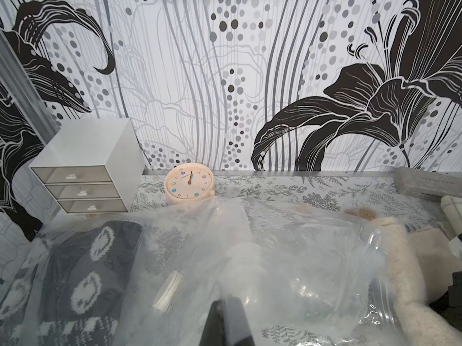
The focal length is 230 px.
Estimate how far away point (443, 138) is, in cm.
57.1
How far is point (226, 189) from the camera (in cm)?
59.1
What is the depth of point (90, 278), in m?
0.41
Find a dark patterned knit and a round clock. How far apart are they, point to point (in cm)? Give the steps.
Dark patterned knit: pixel (85, 273), depth ~ 41.3 cm
Round clock: pixel (189, 185), depth ~ 56.2 cm
Offset in the image plane ~ 22.1 cm
Depth offset = 56.2 - 41.3 = 14.9 cm
Total distance = sqrt(offset in the image plane**2 + depth offset**2) = sqrt(22.1**2 + 14.9**2) = 26.7 cm
